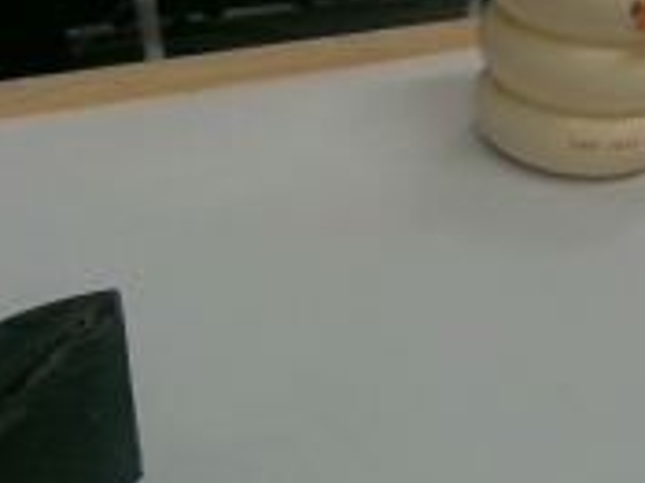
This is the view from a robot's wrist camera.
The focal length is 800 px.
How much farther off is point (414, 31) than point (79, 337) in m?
0.487 m

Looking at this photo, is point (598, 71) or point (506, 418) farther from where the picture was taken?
point (598, 71)

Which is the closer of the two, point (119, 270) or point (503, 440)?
point (503, 440)

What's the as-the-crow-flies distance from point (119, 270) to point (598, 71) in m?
0.208 m

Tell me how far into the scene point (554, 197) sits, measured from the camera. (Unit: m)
0.350 m

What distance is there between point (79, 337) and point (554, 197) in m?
0.301 m

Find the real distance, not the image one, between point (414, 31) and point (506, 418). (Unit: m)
0.381 m

